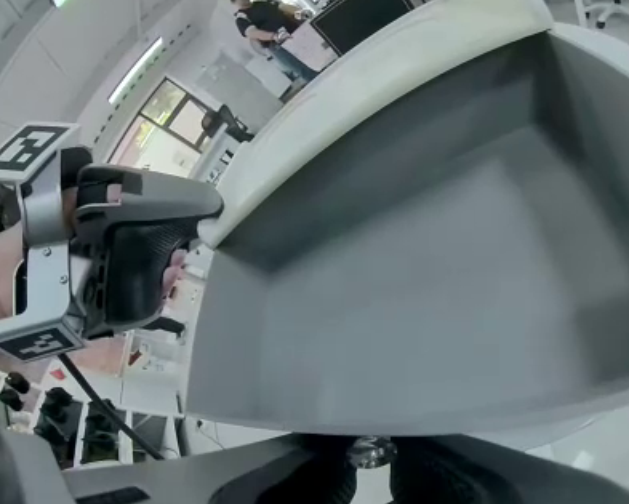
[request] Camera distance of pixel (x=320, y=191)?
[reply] ~16.1 cm
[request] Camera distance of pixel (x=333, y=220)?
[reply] ~17.5 cm
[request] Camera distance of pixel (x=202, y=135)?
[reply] ~490.2 cm
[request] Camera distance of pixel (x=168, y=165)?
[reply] ~475.3 cm
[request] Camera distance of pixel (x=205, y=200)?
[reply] ~18.8 cm
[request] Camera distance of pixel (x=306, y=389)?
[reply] ~13.9 cm
